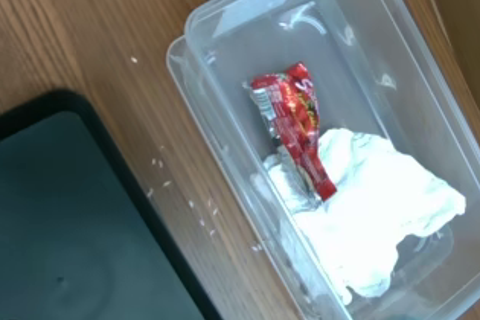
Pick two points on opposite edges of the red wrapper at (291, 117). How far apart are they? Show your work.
True size: about 12.1 cm
Edge pixels: (277, 73), (317, 193)
Size in pixels = sqrt((317 - 277)^2 + (193 - 73)^2) = 126 px
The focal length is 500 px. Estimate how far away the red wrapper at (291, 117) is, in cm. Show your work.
Distance from the camera = focal length * true size / size in pixels = 500 * 12.1 / 126 = 48.0 cm
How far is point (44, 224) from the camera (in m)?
0.41
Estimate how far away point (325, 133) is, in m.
0.48
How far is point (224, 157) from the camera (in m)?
0.46
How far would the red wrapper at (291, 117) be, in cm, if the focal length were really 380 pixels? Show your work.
Distance from the camera = focal length * true size / size in pixels = 380 * 12.1 / 126 = 36.5 cm
